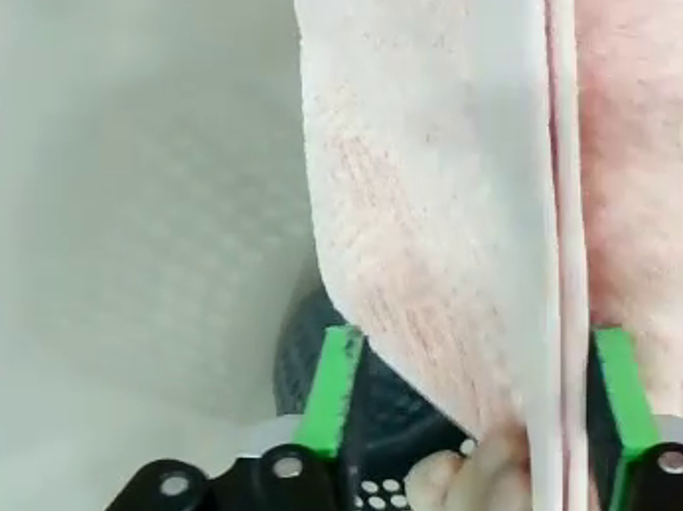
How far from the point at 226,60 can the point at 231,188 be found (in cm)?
9.8

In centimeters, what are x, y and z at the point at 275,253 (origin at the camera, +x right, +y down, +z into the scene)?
(-5.3, -0.1, 56.9)

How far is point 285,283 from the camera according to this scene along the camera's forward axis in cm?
57.9

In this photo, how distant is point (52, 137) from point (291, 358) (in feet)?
0.787

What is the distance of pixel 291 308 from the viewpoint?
58.8 centimetres

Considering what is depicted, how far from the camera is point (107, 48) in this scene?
485 mm

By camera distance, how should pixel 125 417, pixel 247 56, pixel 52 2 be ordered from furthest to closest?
pixel 125 417, pixel 247 56, pixel 52 2

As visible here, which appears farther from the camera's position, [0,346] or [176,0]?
[0,346]

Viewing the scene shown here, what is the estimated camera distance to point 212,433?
604mm

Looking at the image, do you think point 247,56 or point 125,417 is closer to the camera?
point 247,56

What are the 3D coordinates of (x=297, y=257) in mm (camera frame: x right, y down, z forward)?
(-36, 2, 575)

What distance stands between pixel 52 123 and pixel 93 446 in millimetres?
272

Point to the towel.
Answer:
(470,38)

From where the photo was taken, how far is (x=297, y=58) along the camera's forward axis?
52.4 centimetres

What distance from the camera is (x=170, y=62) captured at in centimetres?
50.1

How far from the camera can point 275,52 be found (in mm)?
518

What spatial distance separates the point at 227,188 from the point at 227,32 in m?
0.118

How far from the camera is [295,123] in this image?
541mm
